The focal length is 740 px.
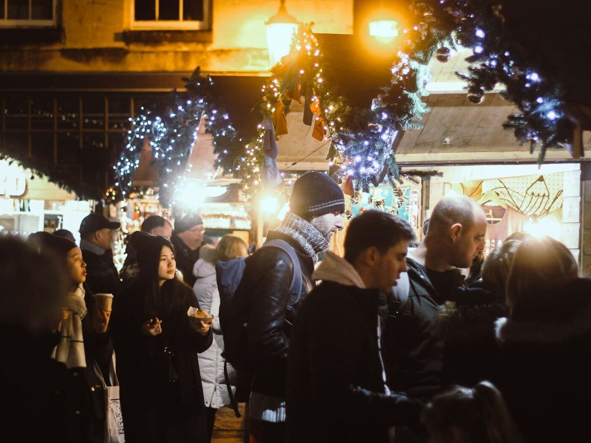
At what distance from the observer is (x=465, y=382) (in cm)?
308

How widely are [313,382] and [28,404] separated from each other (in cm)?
118

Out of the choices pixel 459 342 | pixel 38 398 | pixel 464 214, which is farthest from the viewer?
pixel 464 214

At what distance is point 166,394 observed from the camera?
216 inches

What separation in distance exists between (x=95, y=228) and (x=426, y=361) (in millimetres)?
5209

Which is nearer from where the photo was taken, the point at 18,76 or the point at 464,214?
the point at 464,214

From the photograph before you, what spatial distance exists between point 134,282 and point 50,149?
10.6 metres

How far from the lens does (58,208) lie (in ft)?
48.1

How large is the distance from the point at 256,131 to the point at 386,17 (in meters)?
2.69

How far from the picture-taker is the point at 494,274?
4753mm

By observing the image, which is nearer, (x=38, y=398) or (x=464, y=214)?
(x=38, y=398)

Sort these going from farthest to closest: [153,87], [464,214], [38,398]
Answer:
[153,87]
[464,214]
[38,398]

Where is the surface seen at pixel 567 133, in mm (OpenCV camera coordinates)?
(1236, -399, 3389)

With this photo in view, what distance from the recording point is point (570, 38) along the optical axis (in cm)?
343

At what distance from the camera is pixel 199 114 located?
9056 millimetres

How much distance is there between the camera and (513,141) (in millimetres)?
6237

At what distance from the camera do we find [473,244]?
4617 mm

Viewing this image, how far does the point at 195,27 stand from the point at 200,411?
36.5 ft

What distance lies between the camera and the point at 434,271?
15.2 feet

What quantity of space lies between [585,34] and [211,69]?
1218cm

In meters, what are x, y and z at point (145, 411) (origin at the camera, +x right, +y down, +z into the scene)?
(-1.11, 1.41, 5.47)

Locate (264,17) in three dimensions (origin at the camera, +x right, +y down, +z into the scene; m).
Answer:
(-0.64, -4.13, 14.98)

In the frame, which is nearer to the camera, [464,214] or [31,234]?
[31,234]
